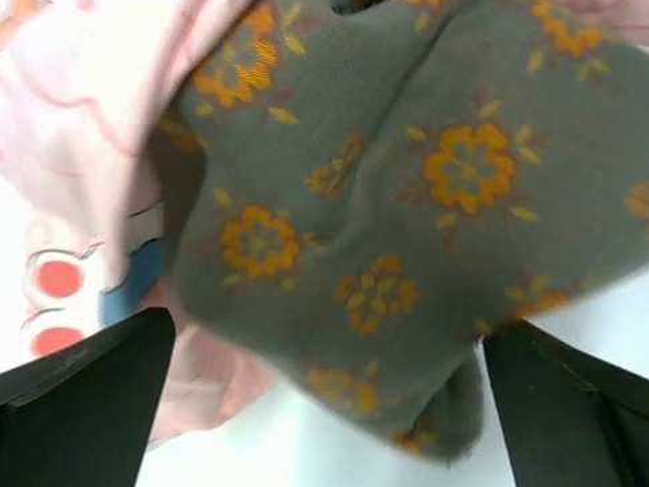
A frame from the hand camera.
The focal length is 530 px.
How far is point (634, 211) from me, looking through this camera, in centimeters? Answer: It's roughly 13.1 centimeters from the lens.
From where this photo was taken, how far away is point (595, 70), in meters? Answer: Roughly 0.133 meters.
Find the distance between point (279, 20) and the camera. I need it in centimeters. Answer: It's roughly 11.9 centimeters from the lens.
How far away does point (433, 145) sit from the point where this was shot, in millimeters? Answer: Point (433, 145) sits about 135 millimeters away.
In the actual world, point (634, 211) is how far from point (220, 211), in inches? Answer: Looks like 4.2 inches.
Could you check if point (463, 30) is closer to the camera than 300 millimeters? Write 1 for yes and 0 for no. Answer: 1
